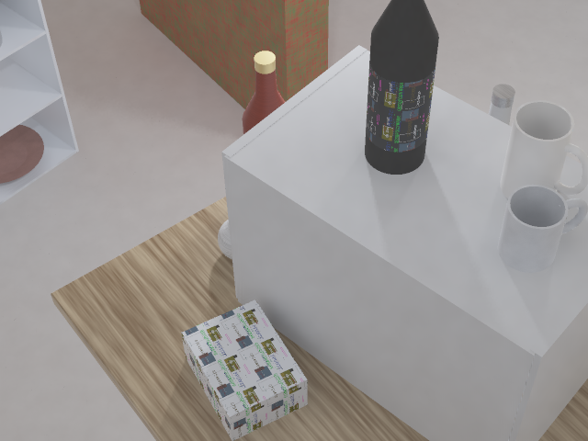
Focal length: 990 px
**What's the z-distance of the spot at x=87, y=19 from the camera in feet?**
Approximately 11.3 feet.

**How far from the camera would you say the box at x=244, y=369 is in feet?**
About 4.4 feet.

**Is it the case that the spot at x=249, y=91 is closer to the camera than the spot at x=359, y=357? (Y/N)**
N

